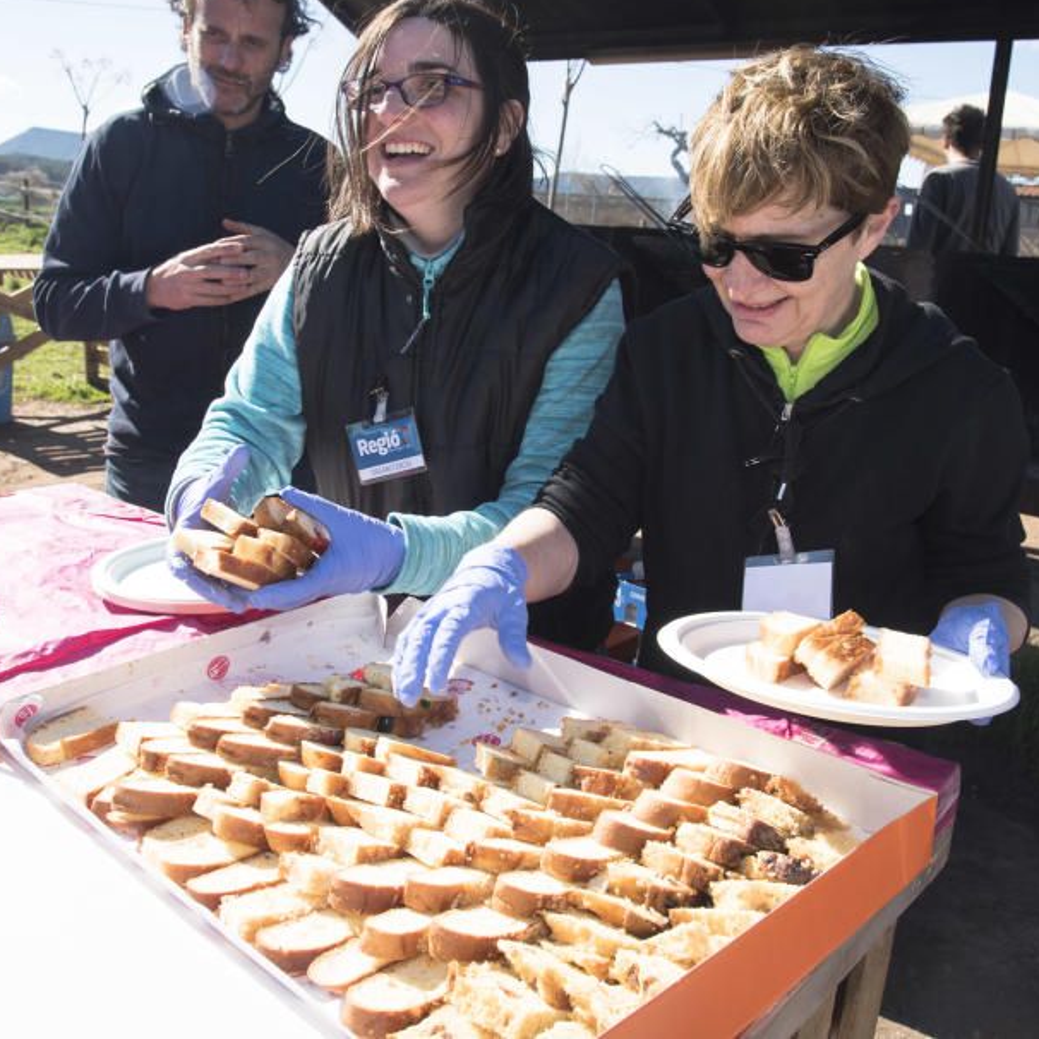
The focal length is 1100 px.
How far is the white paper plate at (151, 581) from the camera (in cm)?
208.8
